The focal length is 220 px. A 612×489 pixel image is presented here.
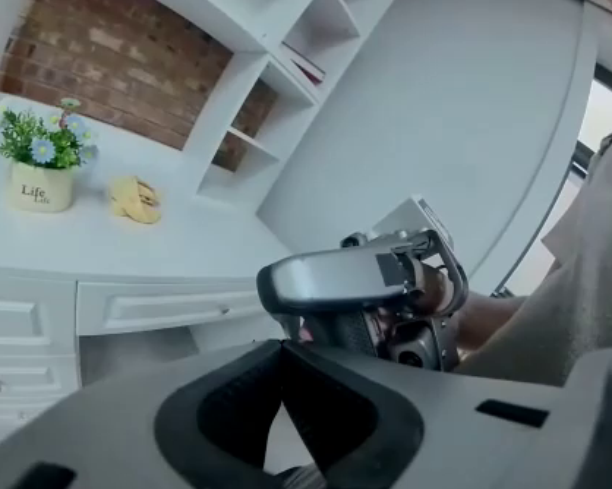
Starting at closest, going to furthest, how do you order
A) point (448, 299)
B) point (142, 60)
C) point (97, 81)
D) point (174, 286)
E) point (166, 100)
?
point (448, 299) < point (174, 286) < point (97, 81) < point (142, 60) < point (166, 100)

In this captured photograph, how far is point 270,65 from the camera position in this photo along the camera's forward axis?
0.56 m

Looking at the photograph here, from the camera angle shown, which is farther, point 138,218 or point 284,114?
point 284,114

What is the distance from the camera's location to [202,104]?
2.420 feet

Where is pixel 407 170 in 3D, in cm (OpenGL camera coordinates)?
(40.7, 28.8, -82.2)

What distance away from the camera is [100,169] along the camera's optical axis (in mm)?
419

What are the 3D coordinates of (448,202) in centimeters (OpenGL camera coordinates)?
(54.3, 15.2, -76.9)

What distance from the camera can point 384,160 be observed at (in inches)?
33.65

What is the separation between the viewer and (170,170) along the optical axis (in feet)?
2.29

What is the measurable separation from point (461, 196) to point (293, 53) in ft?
2.58

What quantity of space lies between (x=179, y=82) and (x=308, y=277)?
929 millimetres

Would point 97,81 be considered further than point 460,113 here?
No

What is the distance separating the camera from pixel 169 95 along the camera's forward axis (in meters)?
0.63

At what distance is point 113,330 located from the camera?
12.45 inches

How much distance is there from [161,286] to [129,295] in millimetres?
58

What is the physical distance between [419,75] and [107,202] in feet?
3.96

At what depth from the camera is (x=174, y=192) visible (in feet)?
1.97
